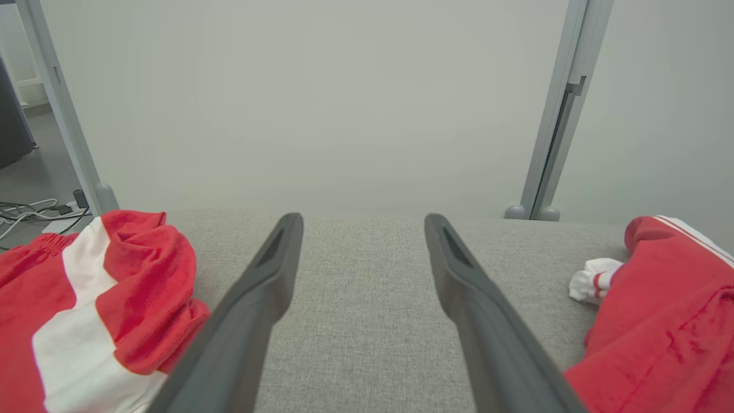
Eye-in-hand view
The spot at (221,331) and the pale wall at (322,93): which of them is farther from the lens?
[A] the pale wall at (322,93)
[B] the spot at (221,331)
A
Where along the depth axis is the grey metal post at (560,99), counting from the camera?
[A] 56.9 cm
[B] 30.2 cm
A
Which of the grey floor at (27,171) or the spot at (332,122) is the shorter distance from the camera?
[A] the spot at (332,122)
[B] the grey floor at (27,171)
A
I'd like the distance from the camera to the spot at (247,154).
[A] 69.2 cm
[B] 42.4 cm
A
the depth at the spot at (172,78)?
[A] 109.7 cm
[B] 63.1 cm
B
